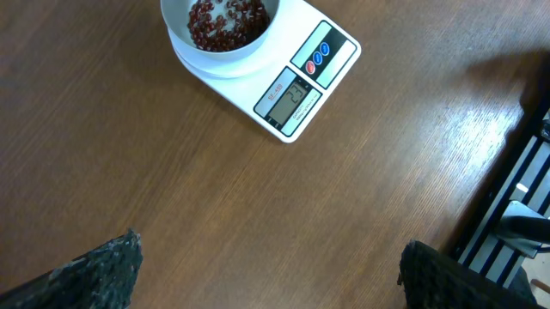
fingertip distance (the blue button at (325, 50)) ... 30 centimetres
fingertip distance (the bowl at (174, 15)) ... 29 centimetres
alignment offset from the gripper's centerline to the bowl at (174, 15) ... 11 centimetres left, 8 centimetres up
